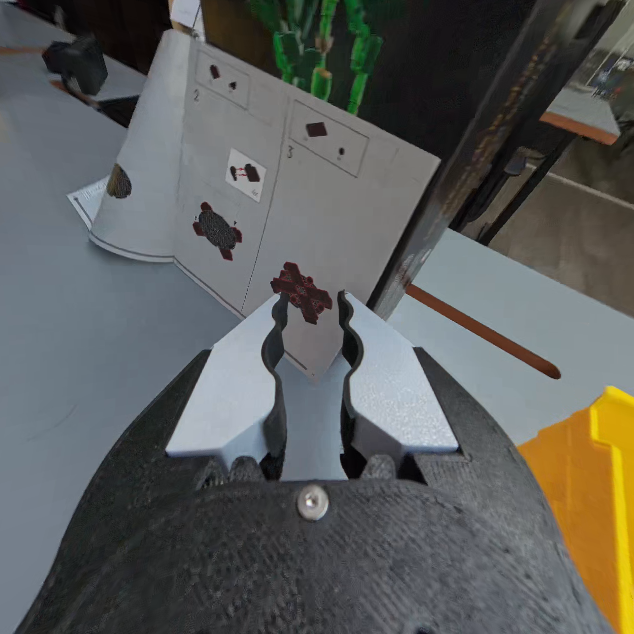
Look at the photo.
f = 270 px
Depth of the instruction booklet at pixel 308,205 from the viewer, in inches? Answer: 6.7 in
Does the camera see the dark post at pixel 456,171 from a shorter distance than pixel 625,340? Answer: Yes
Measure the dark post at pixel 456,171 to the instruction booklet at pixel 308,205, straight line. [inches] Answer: 3.3 in
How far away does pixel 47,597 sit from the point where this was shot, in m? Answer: 0.043 m
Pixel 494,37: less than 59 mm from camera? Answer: No
